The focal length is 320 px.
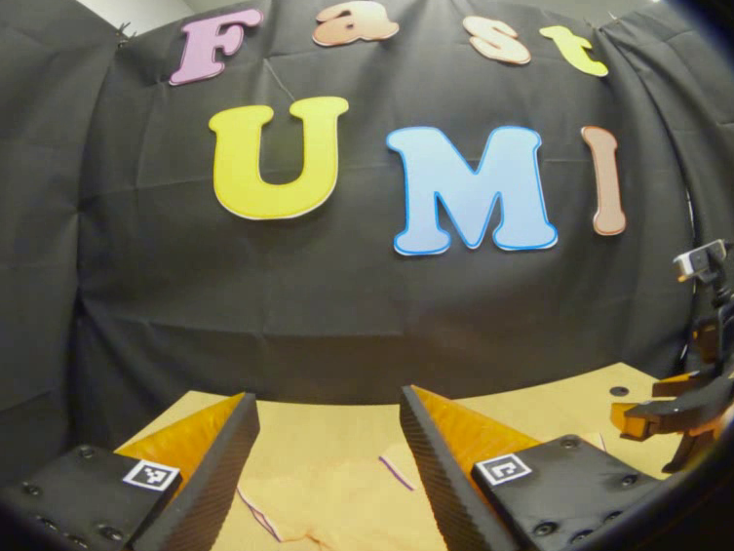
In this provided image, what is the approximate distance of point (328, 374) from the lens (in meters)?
0.676

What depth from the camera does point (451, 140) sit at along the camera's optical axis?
2.108ft

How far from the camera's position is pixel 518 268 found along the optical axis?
642 mm

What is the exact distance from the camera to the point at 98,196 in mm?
658

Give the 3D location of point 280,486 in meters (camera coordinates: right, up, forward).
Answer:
(-0.119, -0.386, 0.374)

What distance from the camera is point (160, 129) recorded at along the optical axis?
25.62 inches

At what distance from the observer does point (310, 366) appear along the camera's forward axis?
2.215ft

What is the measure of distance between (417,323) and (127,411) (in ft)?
3.147

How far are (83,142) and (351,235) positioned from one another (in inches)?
38.41

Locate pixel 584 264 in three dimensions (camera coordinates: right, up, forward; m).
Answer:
(0.546, 0.017, 0.639)

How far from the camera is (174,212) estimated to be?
0.667m

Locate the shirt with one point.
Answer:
[335, 519]

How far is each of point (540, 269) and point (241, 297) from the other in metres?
0.695

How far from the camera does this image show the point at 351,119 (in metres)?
0.659

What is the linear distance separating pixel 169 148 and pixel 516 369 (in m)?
1.103
